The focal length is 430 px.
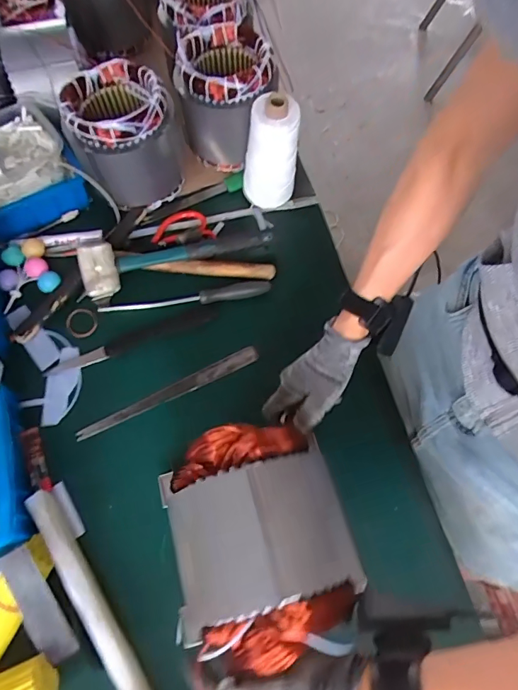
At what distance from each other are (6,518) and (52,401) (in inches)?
6.33

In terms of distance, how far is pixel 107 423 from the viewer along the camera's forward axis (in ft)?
1.850

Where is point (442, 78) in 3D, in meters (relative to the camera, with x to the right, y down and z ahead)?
(0.747, -1.084, 1.768)

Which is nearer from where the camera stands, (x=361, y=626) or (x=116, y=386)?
(x=361, y=626)

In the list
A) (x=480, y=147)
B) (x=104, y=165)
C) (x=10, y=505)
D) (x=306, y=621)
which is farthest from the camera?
(x=104, y=165)

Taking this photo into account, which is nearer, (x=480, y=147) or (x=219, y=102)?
(x=480, y=147)

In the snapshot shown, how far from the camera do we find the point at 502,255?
1.237 feet

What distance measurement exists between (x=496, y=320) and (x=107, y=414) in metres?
0.472

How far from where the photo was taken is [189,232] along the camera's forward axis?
26.31 inches

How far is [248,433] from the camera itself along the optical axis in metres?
0.382

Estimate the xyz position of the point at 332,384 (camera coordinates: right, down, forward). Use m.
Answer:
(0.080, 0.044, 0.474)

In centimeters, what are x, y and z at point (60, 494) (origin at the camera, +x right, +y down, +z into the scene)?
(-23.9, 18.0, 52.3)

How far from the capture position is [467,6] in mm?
2195

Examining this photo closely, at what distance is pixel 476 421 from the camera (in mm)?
417

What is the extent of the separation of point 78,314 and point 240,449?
0.371 m

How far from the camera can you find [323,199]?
5.926 ft

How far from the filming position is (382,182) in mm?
1941

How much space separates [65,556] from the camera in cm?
48.6

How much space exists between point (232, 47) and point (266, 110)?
191 mm

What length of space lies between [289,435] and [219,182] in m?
0.492

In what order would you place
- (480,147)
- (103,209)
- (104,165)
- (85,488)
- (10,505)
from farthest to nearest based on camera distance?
(103,209) > (104,165) > (85,488) > (10,505) > (480,147)

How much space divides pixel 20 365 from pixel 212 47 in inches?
21.74

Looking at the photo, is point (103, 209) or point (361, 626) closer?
point (361, 626)
